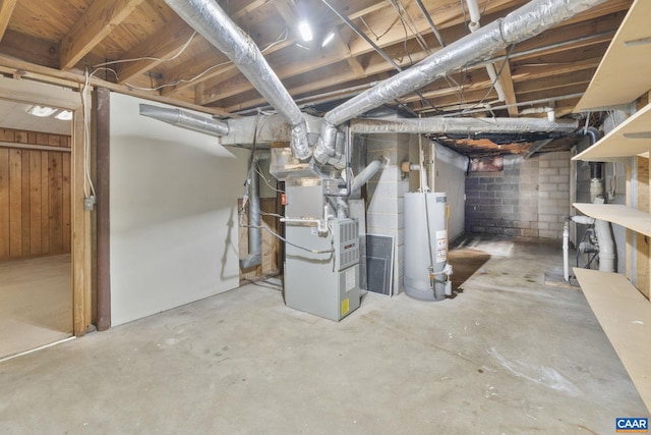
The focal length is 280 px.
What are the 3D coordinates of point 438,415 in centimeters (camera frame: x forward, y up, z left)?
(148, -104, -60)

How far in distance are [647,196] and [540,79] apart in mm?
1682

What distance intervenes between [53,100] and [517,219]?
860 cm

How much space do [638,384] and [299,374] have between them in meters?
1.57

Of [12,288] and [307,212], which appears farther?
[12,288]

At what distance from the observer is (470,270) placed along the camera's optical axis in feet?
13.8

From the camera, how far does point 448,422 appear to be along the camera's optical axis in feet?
4.70

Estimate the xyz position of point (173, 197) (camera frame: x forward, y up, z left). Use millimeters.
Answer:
(2908, 211, 1574)

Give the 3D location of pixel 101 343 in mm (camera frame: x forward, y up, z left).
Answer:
(2232, -1002, 1782)

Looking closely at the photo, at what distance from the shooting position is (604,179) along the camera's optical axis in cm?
352

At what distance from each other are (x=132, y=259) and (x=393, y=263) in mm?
2678

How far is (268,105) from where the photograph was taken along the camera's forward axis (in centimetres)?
316

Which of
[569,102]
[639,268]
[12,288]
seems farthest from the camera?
[12,288]

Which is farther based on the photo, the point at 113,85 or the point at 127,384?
the point at 113,85

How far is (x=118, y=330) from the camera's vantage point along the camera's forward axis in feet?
8.05

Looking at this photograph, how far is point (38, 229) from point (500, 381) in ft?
24.2

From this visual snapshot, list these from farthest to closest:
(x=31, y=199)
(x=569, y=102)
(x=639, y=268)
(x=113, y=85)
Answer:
(x=31, y=199), (x=569, y=102), (x=113, y=85), (x=639, y=268)

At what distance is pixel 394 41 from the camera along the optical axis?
1820 mm

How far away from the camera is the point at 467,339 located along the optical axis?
2.24 metres

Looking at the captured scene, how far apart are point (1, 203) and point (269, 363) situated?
19.9ft

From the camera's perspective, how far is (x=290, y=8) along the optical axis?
1632 mm

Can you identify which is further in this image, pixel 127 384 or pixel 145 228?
pixel 145 228

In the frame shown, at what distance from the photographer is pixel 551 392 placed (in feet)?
5.33
